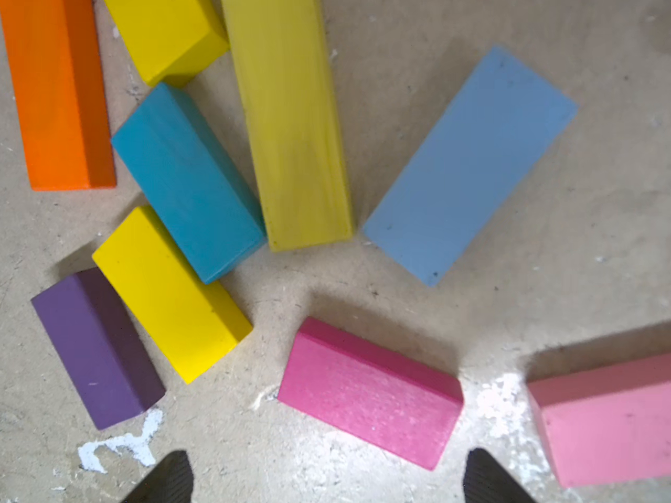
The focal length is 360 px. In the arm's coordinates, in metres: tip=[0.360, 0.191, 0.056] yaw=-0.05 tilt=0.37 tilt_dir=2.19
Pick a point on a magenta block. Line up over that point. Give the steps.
Magenta block: at (368, 392)
Going straight down, the gripper lands at: (346, 406)
Gap right in the picture ≈ 0.007 m
Gap up in the picture ≈ 0.006 m
Picture right, in the arm's axes = (cos(yaw), sin(yaw)) = (cos(-0.05), sin(-0.05)) = (0.999, -0.050)
Picture up, in the arm's axes = (-sin(yaw), cos(yaw)) = (0.050, 0.999)
Move = gap right * picture right + gap up * picture up = 0.007 * (0.999, -0.050) + 0.006 * (0.050, 0.999) = (0.007, 0.006) m
New position = tip + move = (0.360, 0.191) + (0.007, 0.006) = (0.367, 0.197) m
Length of the move = sqrt(0.007^2 + 0.006^2) = 0.009 m
Lined up before moving (within 0.02 m)? 0.009 < 0.02, so yes
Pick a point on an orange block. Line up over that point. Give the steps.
Orange block: at (56, 75)
Going straight down, the gripper lands at: (346, 406)
Gap right in the picture ≈ -0.106 m
Gap up in the picture ≈ 0.107 m
Picture right, in the arm's axes = (cos(yaw), sin(yaw)) = (cos(-0.05), sin(-0.05)) = (0.999, -0.050)
Picture up, in the arm's axes = (-sin(yaw), cos(yaw)) = (0.050, 0.999)
Move = gap right * picture right + gap up * picture up = -0.106 * (0.999, -0.050) + 0.107 * (0.050, 0.999) = (-0.101, 0.112) m
New position = tip + move = (0.360, 0.191) + (-0.101, 0.112) = (0.259, 0.303) m
Length of the move = sqrt((-0.101)^2 + 0.112^2) = 0.151 m
Lined up before moving (within 0.02 m)? 0.151 >= 0.02, so no
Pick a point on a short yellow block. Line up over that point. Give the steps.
Short yellow block: at (161, 10)
Going straight down, the gripper lands at: (346, 406)
Gap right in the picture ≈ -0.063 m
Gap up in the picture ≈ 0.122 m
Picture right, in the arm's axes = (cos(yaw), sin(yaw)) = (cos(-0.05), sin(-0.05)) = (0.999, -0.050)
Picture up, in the arm's axes = (-sin(yaw), cos(yaw)) = (0.050, 0.999)
Move = gap right * picture right + gap up * picture up = -0.063 * (0.999, -0.050) + 0.122 * (0.050, 0.999) = (-0.057, 0.125) m
New position = tip + move = (0.360, 0.191) + (-0.057, 0.125) = (0.303, 0.316) m
Length of the move = sqrt((-0.057)^2 + 0.125^2) = 0.137 m
Lined up before moving (within 0.02 m)? 0.137 >= 0.02, so no
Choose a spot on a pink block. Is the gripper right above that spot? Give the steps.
Pink block: at (662, 414)
Going straight down, the gripper lands at: (346, 406)
Gap right in the picture ≈ 0.094 m
Gap up in the picture ≈ 0.010 m (measured in the arm's xy plane; from this camera angle, the point appears below the landing spot)
Picture right, in the arm's axes = (cos(yaw), sin(yaw)) = (cos(-0.05), sin(-0.05)) = (0.999, -0.050)
Picture up, in the arm's axes = (-sin(yaw), cos(yaw)) = (0.050, 0.999)
Move = gap right * picture right + gap up * picture up = 0.094 * (0.999, -0.050) + 0.010 * (0.050, 0.999) = (0.094, 0.005) m
New position = tip + move = (0.360, 0.191) + (0.094, 0.005) = (0.454, 0.196) m
Length of the move = sqrt(0.094^2 + 0.005^2) = 0.094 m
Lined up (within 0.02 m)? 0.094 >= 0.02, so no
